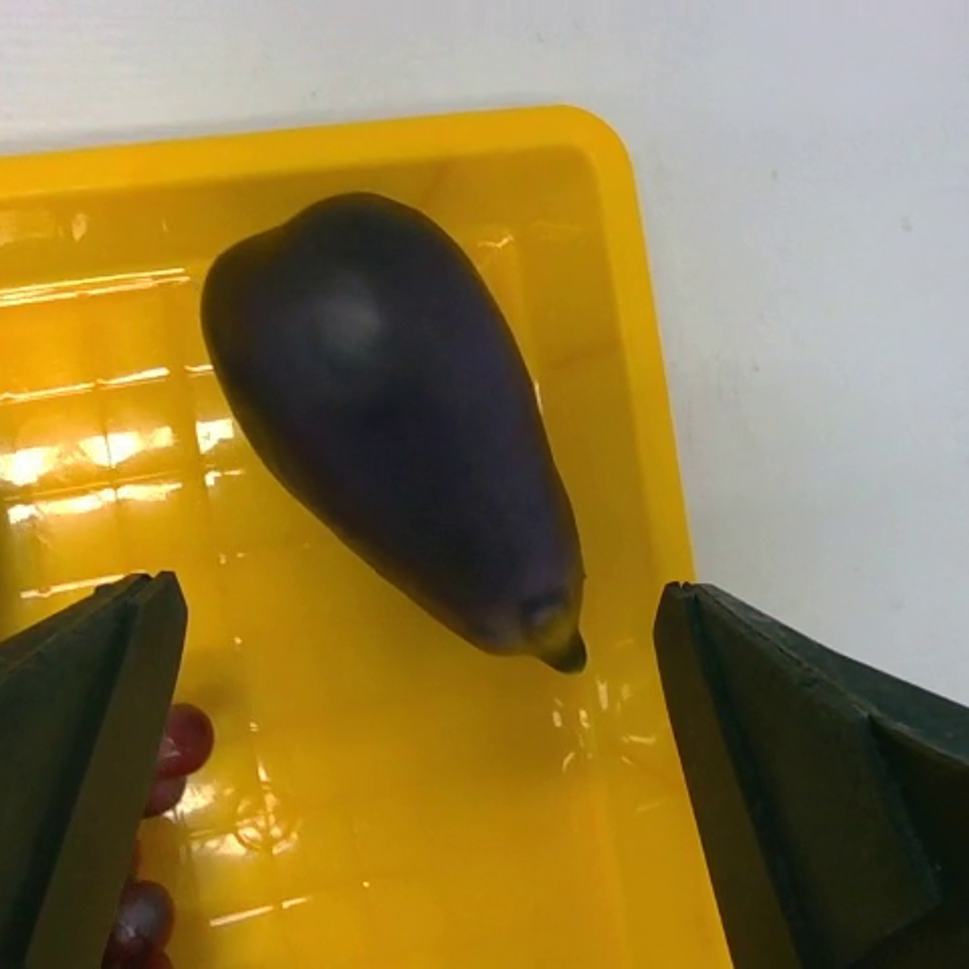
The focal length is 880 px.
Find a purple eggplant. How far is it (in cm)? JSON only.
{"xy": [372, 372], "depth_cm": 20.5}
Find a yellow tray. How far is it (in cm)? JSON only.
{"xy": [431, 818], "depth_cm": 28.0}
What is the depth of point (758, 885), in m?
0.104
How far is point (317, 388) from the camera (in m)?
0.207
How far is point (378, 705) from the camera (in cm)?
27.6
